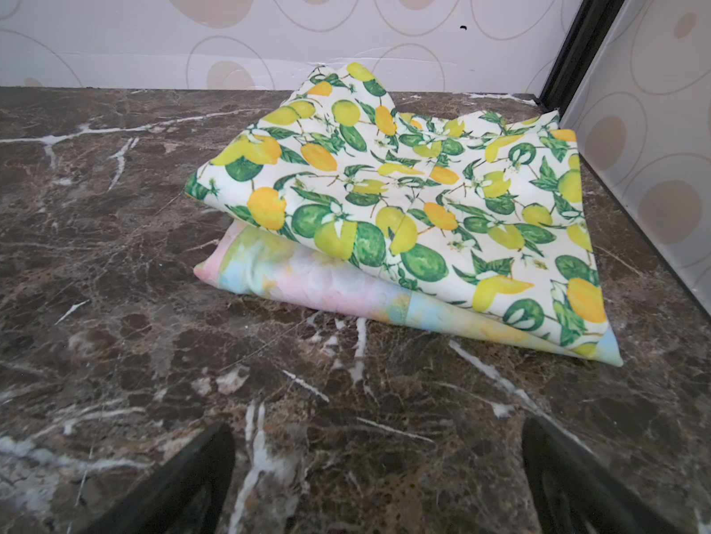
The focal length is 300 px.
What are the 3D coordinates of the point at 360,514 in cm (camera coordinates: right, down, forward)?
(0.3, 10.1, 13.2)

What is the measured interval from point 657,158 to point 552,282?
0.861 feet

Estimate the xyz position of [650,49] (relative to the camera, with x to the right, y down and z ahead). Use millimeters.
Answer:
(299, -205, 278)

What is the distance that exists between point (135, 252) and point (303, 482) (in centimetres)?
17.9

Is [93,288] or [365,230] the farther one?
[93,288]

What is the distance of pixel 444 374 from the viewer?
0.166m

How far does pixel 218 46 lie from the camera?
1.184ft

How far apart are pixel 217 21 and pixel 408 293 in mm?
370

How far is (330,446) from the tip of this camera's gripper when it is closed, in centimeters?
6.4

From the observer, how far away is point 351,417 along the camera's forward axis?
6.07 inches

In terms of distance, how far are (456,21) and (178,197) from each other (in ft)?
1.152

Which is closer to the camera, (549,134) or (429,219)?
(429,219)

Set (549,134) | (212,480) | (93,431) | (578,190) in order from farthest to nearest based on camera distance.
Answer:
(549,134) > (578,190) > (93,431) > (212,480)

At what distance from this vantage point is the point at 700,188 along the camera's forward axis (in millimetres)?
240

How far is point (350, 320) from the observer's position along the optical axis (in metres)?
0.186

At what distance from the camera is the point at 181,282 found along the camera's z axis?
0.662 feet

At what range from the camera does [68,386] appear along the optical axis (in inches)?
6.51

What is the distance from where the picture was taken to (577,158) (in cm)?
19.6

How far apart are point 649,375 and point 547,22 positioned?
38.1 centimetres

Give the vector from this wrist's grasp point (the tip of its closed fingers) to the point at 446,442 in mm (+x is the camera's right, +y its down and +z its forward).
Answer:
(38, 32, 52)

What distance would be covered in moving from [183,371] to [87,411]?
43mm

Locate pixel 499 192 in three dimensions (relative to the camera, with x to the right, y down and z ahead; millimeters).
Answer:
(102, -49, 203)

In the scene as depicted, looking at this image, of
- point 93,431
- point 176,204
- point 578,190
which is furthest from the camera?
point 176,204

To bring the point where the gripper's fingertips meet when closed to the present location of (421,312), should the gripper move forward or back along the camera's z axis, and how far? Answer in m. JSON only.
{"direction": "forward", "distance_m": 0.070}

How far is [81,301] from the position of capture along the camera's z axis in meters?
0.194

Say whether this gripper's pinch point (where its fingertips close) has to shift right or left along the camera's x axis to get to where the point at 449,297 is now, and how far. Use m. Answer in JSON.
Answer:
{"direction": "right", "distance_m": 0.041}
